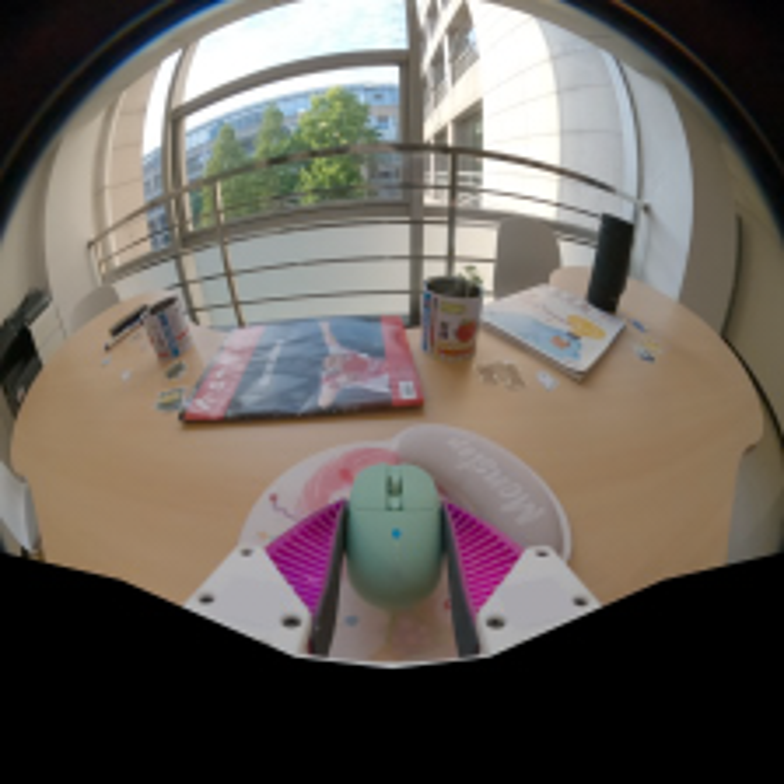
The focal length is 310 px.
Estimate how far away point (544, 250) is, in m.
1.166
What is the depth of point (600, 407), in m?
0.303
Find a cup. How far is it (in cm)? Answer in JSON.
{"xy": [449, 306], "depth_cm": 32.7}
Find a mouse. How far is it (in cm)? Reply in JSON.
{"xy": [393, 526], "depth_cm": 13.0}
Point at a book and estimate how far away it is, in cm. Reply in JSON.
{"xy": [337, 362], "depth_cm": 36.6}
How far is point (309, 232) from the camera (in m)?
1.534
